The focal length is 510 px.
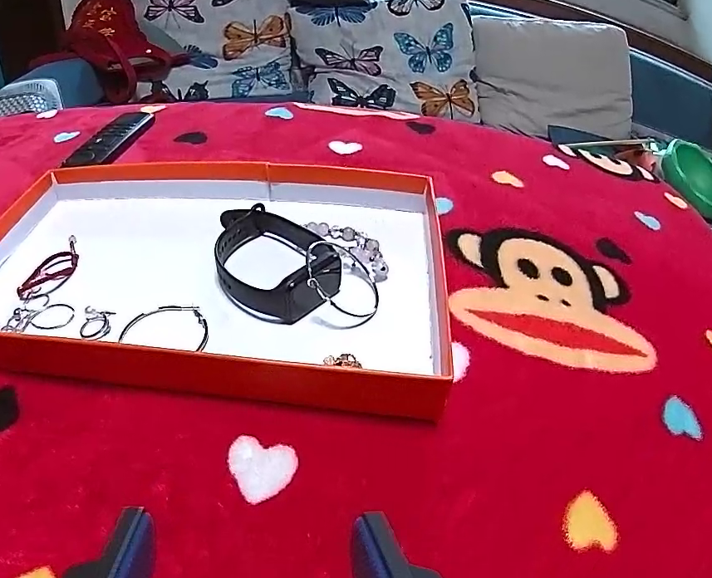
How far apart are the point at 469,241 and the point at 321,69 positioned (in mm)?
1425

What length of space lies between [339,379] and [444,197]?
0.783 feet

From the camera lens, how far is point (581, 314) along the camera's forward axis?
31.0cm

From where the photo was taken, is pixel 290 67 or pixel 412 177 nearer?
pixel 412 177

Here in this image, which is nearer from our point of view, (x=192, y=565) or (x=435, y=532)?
(x=192, y=565)

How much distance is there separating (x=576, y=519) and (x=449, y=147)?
38.0 cm

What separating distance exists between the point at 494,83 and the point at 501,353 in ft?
5.163

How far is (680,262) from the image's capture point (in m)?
0.394

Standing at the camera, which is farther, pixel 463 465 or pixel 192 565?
pixel 463 465

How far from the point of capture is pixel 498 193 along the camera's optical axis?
0.425m

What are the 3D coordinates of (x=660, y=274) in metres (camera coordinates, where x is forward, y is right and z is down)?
(0.371, 0.254, -0.024)

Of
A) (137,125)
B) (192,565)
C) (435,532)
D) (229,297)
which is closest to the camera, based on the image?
(192,565)

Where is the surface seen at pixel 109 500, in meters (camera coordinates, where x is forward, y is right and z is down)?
(0.179, -0.100, 0.086)

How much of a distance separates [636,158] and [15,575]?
5.814ft

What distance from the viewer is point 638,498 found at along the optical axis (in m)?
0.207

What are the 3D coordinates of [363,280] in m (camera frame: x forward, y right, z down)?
(0.304, 0.005, -0.005)

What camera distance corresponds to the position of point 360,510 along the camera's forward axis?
0.191 metres

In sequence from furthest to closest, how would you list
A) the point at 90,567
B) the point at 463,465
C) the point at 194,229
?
the point at 194,229, the point at 463,465, the point at 90,567

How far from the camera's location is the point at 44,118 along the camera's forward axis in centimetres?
53.6

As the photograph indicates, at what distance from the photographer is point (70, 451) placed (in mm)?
194

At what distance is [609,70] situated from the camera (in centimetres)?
151.7

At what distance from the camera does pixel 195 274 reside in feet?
0.977

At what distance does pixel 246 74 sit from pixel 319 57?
24.7 cm
